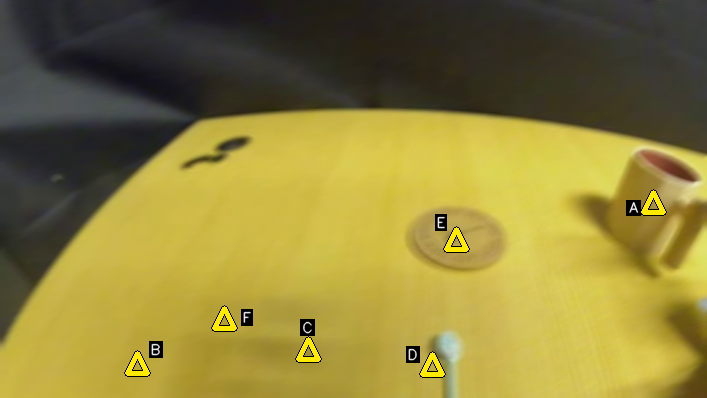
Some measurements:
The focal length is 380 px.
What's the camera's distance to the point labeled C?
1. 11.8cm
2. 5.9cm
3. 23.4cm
3. 23.4cm
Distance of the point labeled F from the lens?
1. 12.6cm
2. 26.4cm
2. 26.4cm
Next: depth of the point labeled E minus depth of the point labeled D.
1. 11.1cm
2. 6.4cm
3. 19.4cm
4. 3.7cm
1. 11.1cm
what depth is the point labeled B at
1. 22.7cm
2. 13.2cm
1. 22.7cm
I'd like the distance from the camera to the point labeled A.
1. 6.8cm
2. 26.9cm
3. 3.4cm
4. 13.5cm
2. 26.9cm
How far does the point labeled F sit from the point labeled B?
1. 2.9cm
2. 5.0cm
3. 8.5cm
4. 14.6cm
3. 8.5cm
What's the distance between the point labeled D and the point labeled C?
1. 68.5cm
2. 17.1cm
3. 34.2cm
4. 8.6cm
4. 8.6cm
